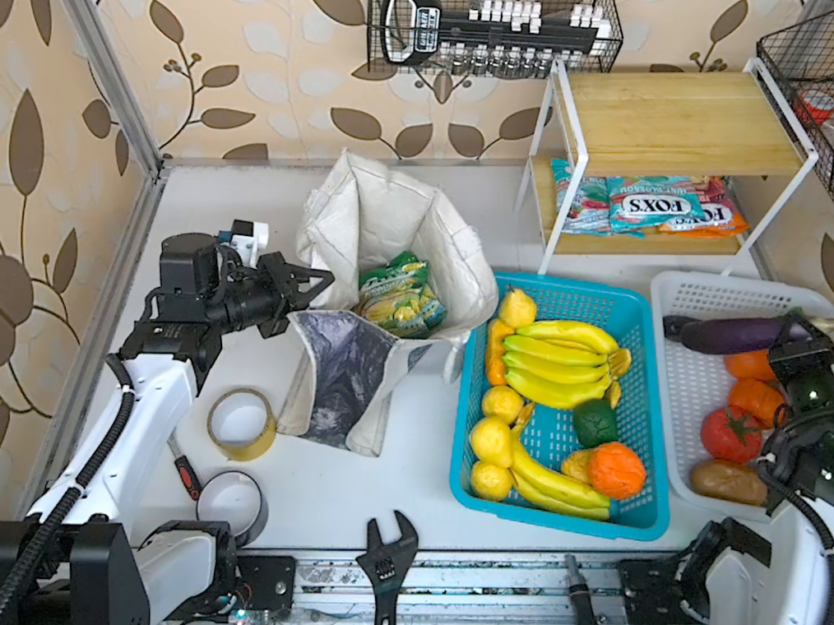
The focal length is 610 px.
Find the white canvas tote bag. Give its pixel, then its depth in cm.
(414, 280), 91.6 cm
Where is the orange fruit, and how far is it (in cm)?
(615, 469), 75.7 cm
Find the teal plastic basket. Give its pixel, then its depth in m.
(622, 306), 0.912 m
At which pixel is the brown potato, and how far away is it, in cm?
(722, 479), 78.8 cm
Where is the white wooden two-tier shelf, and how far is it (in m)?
(623, 162), 0.775 m
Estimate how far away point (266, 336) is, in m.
0.757
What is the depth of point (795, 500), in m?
0.554
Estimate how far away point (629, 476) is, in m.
0.755
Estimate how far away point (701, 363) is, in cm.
95.2
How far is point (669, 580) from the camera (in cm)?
76.0
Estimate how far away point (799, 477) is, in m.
0.572
